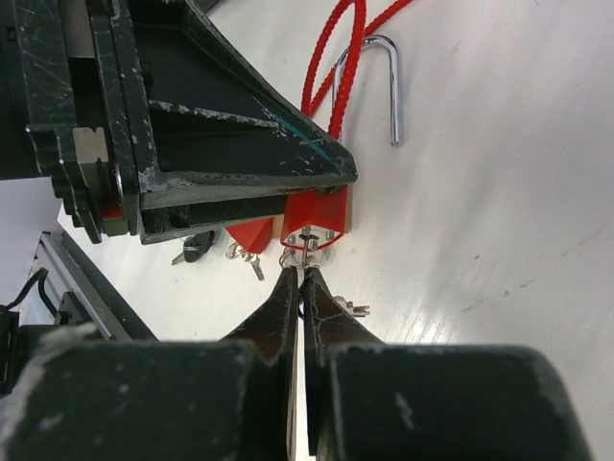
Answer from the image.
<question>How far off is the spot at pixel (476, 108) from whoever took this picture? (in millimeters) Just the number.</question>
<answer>191</answer>
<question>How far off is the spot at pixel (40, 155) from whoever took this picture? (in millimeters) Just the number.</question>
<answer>89</answer>
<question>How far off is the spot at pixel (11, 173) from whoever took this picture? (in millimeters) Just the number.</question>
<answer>113</answer>
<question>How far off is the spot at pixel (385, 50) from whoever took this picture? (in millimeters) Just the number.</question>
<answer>235</answer>
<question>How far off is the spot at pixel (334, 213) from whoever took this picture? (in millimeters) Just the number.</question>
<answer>144</answer>
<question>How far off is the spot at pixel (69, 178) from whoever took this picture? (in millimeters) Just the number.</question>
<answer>94</answer>
